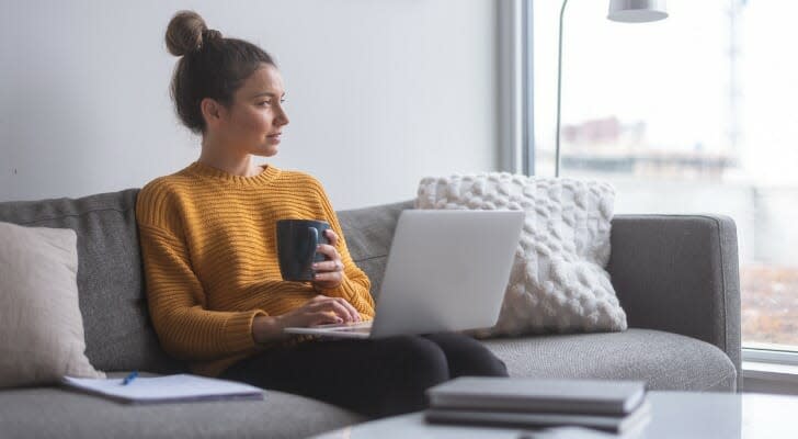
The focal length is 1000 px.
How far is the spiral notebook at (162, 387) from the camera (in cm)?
155.8
